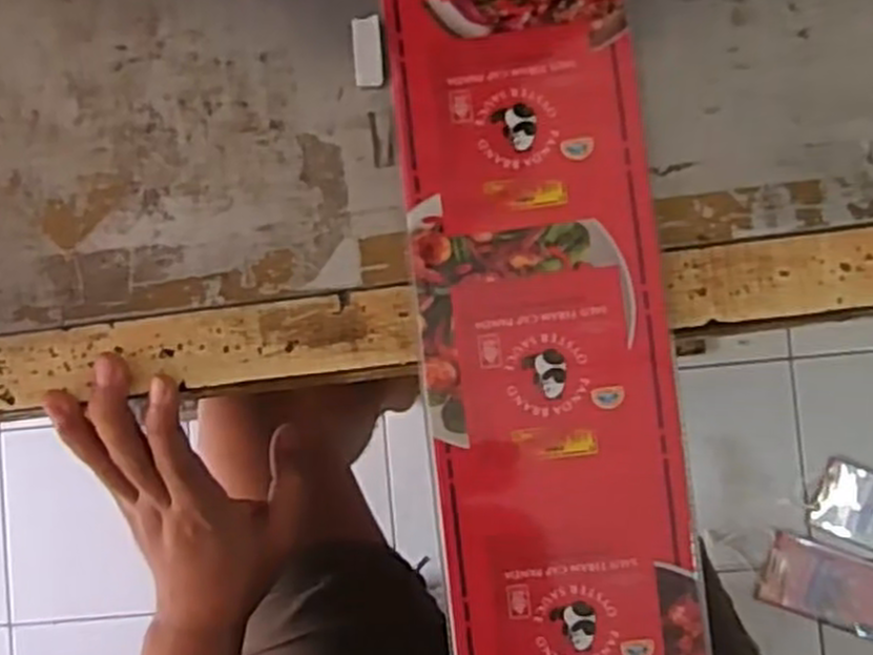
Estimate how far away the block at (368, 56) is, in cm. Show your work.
Opposite edges: (365, 17), (371, 89)
Physical size: about 3.2 cm
Size in pixels = sqrt((371 - 365)^2 + (89 - 17)^2) = 72 px
Focal length: about 830 px
Distance = focal length * physical size / size in pixels = 830 * 3.2 / 72 = 36.9 cm
